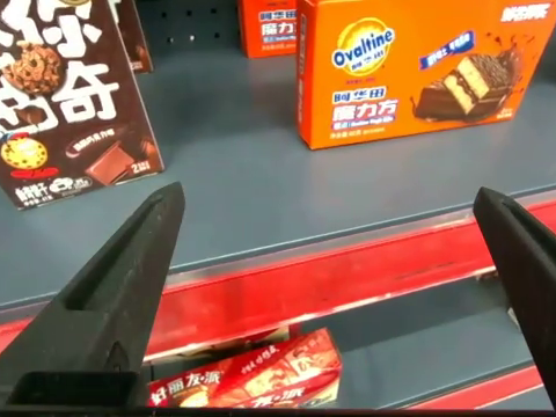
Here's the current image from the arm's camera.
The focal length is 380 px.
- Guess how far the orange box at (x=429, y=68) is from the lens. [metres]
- 0.258 m or so.
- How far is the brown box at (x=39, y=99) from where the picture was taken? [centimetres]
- 20.6 cm or so.
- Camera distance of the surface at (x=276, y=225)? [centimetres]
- I'd say 23.6 cm.
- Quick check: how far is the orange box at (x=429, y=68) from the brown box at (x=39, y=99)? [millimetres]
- Around 239 mm.
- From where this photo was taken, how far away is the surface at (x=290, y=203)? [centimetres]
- Estimated at 25.0 cm.
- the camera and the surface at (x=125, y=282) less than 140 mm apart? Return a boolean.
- True
